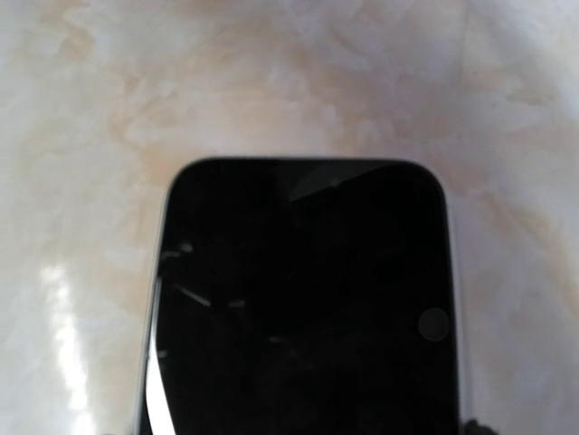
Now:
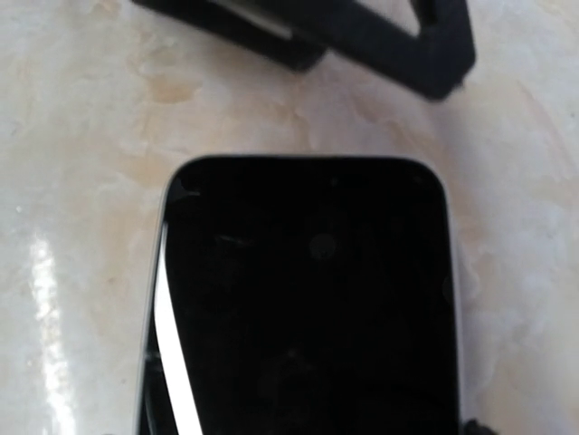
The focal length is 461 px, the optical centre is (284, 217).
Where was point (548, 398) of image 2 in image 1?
out of view
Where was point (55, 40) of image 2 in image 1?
[12, 95]
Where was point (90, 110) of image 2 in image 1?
[61, 202]
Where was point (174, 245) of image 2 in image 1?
moved
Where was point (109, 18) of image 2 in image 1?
[81, 59]
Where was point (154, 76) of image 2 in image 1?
[147, 145]
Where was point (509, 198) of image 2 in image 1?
out of view
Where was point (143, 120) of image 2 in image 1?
[136, 217]
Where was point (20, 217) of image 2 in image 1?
out of view
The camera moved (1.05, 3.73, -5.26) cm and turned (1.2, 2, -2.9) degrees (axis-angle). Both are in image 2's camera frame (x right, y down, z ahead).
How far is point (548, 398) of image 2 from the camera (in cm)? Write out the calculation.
In image 1: out of view, so can't triangulate
Depth by eye ≈ 14.1 cm
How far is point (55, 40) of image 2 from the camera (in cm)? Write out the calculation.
In image 1: (12, 95)
Lens distortion: too large to triangulate
Depth by eye ≈ 18.4 cm
